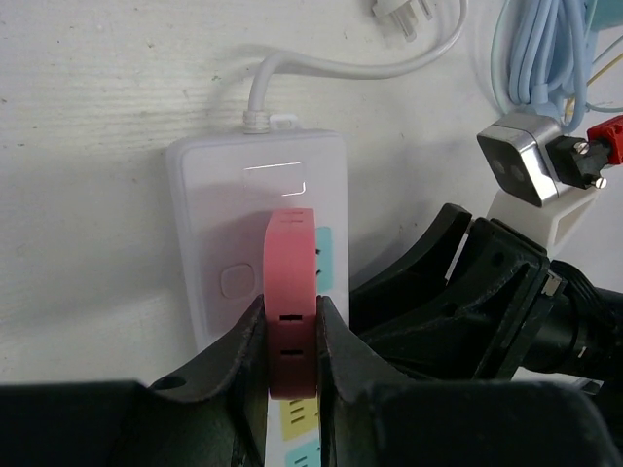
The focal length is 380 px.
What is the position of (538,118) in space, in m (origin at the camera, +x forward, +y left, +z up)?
(0.185, -0.109, 0.058)

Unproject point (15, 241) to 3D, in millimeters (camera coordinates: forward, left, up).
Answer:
(161, 130, -2)

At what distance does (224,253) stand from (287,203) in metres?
0.036

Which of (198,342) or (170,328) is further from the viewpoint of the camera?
(170,328)

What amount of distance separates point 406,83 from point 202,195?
17.0 cm

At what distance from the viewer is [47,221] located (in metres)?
0.166

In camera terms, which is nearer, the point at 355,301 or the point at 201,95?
the point at 201,95

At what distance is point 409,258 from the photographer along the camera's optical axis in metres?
0.234

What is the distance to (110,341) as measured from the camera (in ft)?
0.617

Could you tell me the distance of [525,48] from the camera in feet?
0.944

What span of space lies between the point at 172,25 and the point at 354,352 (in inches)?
6.84

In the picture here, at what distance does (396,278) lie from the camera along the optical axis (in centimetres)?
22.8

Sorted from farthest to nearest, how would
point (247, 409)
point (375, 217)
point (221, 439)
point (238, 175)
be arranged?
point (375, 217) > point (238, 175) > point (247, 409) > point (221, 439)

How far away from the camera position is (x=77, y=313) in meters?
0.178

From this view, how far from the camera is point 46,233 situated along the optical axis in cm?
16.6

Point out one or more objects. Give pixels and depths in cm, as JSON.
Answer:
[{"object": "silver cube adapter", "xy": [521, 157], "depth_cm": 18.1}, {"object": "pink flat plug", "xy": [290, 293], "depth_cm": 12.1}]

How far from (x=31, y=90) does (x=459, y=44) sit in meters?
0.267

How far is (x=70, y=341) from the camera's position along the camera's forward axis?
179 millimetres
